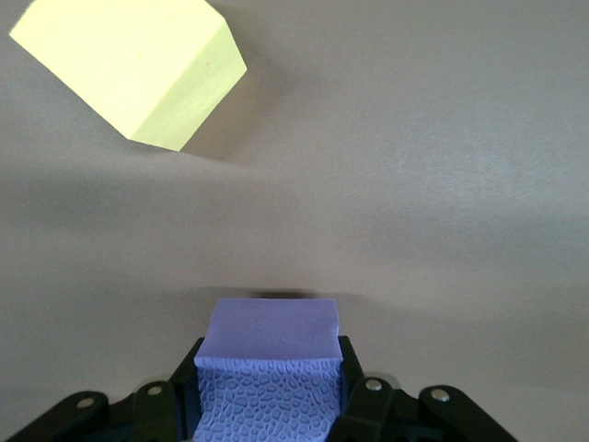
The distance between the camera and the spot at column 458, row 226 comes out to 20.9 cm.
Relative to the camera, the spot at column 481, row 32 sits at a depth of 19.8 cm.
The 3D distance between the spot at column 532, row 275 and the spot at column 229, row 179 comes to 18.9 cm.
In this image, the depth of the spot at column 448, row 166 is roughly 20.5 cm.
